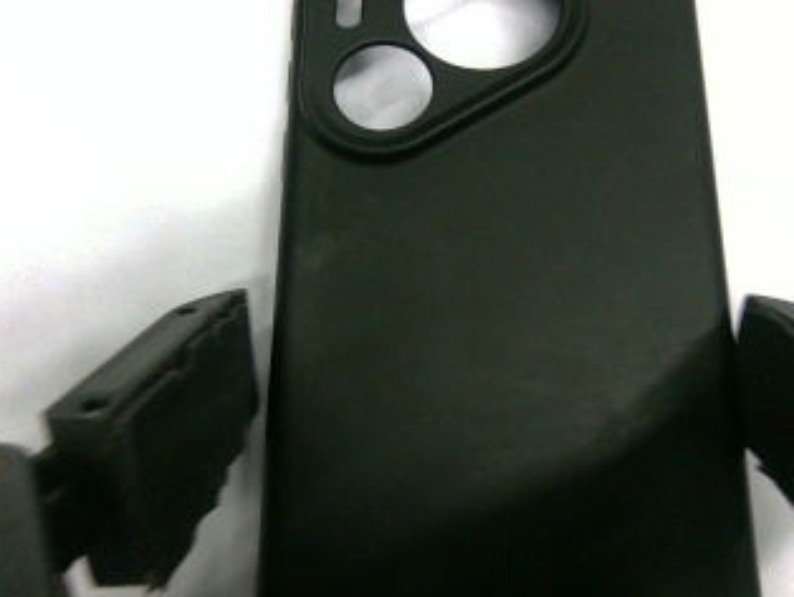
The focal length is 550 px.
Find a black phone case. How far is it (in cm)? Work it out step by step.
Location: (504, 466)
Endpoints: (279, 303), (726, 303)
Size in pixels = 726 - 279 = 447 px
Physical size: about 7.3 cm
Distance from the camera = focal length * physical size / size in pixels = 550 * 7.3 / 447 = 9.0 cm
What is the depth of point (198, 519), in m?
0.072
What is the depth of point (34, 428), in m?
0.093
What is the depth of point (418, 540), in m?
0.080
